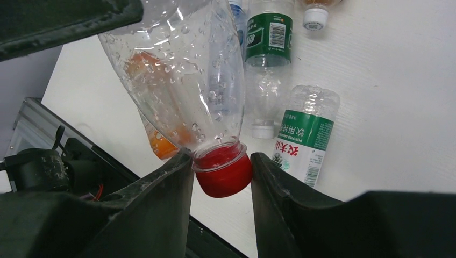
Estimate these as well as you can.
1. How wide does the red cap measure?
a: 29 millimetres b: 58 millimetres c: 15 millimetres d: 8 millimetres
a
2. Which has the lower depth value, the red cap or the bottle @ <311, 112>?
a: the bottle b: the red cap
b
